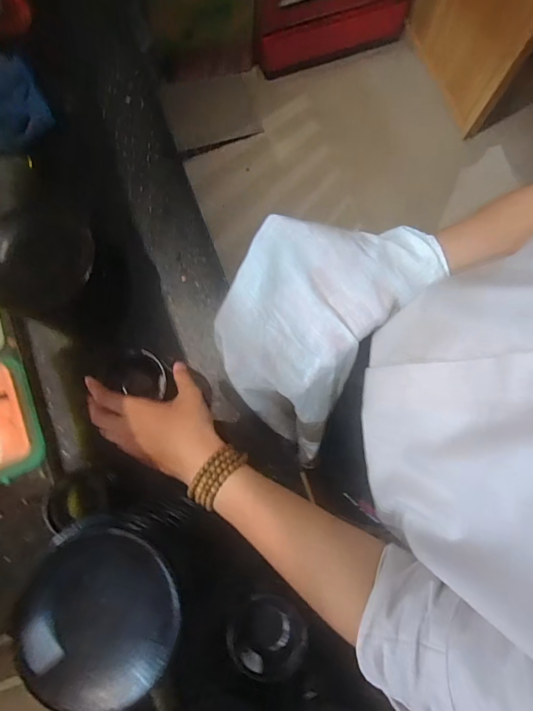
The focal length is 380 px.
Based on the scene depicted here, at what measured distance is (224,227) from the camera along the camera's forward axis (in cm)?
166.3

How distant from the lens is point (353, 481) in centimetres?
64.3

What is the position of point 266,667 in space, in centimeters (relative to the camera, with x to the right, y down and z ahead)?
(0.0, 32.9, 40.1)

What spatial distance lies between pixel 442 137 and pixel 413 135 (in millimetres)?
127

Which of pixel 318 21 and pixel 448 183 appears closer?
pixel 318 21

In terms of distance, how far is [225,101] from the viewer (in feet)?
5.89

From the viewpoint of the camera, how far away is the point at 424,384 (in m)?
0.32

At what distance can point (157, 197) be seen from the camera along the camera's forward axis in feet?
2.00

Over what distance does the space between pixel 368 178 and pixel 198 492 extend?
1767 millimetres

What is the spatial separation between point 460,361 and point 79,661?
0.39 meters

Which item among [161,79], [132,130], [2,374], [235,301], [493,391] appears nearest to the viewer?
[493,391]

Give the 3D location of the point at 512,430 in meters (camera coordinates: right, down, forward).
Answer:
(0.149, 0.045, 0.231)

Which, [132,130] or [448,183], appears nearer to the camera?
[132,130]

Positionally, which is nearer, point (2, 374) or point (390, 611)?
point (390, 611)

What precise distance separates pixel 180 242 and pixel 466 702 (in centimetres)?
59.0

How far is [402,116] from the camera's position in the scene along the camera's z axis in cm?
167.2

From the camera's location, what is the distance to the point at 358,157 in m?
1.71

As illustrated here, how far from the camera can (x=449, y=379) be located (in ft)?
0.98

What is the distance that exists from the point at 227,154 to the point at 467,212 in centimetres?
107.7

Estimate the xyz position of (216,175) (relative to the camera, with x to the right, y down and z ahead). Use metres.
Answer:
(-0.210, -0.752, 1.590)

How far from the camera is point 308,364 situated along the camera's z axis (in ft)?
1.27

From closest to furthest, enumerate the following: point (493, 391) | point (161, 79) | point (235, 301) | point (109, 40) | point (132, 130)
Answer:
point (493, 391), point (235, 301), point (132, 130), point (109, 40), point (161, 79)

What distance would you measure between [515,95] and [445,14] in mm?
479
